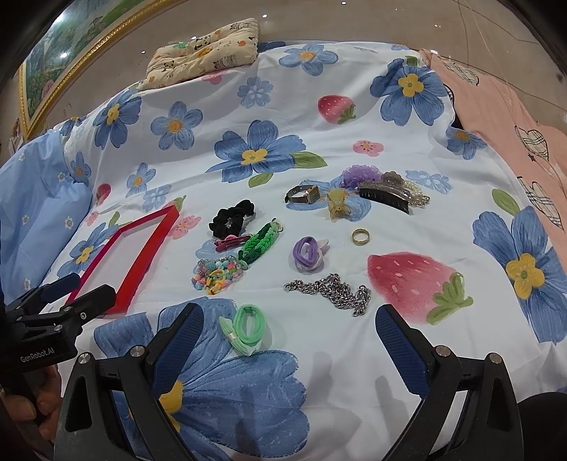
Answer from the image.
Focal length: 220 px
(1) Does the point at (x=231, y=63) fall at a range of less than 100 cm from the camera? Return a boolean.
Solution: true
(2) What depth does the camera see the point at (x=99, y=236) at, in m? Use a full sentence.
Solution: The point at (x=99, y=236) appears at a camera distance of 0.488 m.
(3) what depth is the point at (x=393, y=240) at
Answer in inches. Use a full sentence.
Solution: The point at (x=393, y=240) sits 9.9 in from the camera.
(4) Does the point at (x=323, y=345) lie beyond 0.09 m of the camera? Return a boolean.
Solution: true
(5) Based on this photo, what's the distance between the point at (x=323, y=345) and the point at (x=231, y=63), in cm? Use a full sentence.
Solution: The actual distance between the point at (x=323, y=345) and the point at (x=231, y=63) is close to 74.6 cm.
